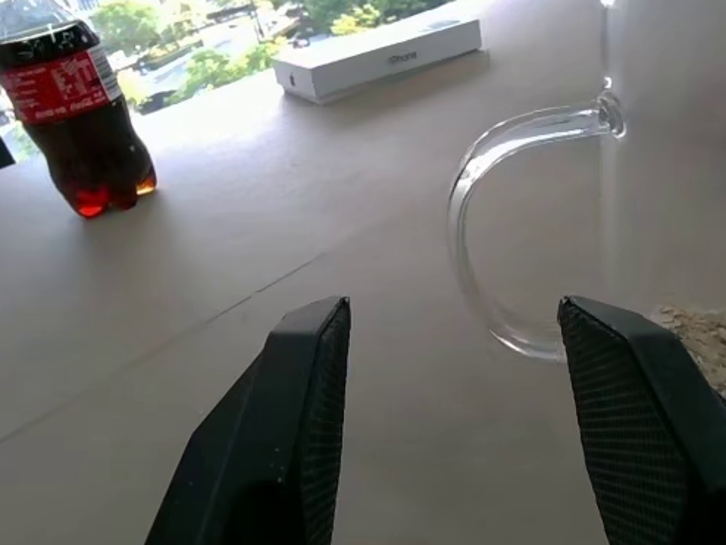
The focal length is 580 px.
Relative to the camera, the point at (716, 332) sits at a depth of 5 inches.
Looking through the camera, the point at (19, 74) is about 13 inches away.
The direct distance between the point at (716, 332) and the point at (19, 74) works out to 14 inches.
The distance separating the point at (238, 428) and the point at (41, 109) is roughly 13 inches.
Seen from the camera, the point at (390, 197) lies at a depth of 12 inches.
